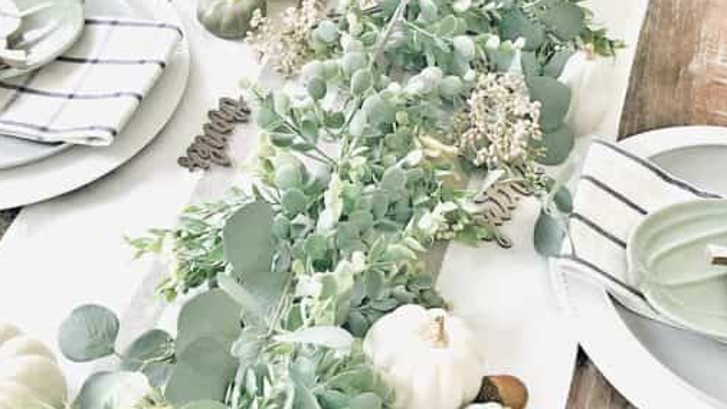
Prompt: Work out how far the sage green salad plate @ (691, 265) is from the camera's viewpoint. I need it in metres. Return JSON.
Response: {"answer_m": 1.48}

